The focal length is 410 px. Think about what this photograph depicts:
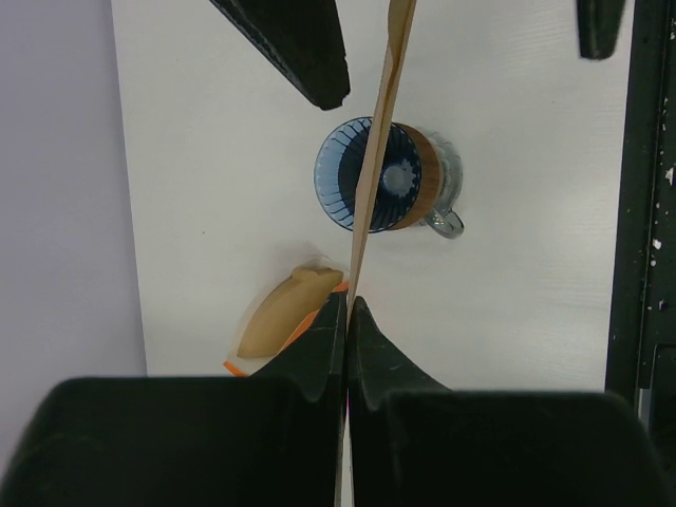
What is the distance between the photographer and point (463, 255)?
0.469m

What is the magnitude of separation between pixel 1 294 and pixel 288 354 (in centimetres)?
63.5

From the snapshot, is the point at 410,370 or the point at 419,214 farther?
the point at 419,214

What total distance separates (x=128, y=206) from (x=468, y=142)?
567mm

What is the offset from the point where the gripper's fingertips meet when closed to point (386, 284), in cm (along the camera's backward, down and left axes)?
(-36.7, 1.9, -5.2)

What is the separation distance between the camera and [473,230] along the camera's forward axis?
0.460 m

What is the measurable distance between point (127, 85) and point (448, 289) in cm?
59.5

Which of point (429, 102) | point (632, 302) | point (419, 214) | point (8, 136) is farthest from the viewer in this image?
point (8, 136)

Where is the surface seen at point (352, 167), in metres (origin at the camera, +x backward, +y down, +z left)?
(-0.385, -0.081, -0.008)

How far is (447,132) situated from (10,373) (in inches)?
25.66

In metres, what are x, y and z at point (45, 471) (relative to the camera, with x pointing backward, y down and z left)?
(-0.030, 0.016, 0.022)

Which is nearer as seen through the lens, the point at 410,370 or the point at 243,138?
the point at 410,370

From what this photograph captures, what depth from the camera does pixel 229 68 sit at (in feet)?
1.871

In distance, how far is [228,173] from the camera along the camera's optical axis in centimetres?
59.8

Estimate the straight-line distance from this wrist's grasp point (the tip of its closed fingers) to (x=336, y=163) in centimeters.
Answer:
24.1

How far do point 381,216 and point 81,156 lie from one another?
523 millimetres

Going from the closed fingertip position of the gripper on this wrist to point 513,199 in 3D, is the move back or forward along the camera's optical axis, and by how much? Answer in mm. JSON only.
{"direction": "forward", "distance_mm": 288}

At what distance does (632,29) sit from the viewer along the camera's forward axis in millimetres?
375

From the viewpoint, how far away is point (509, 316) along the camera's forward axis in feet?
1.500

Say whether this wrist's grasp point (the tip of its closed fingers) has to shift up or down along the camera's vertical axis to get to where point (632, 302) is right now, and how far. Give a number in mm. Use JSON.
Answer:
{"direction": "down", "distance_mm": 29}

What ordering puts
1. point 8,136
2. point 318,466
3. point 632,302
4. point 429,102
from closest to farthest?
point 318,466 < point 632,302 < point 429,102 < point 8,136

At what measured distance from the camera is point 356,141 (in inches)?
14.30

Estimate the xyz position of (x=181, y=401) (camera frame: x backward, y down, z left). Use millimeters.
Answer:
(-33, 12, 13)

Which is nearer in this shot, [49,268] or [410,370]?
[410,370]

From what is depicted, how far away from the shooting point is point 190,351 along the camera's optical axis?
687 mm

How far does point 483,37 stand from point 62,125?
1.934 feet

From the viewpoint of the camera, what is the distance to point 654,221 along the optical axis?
38.7cm
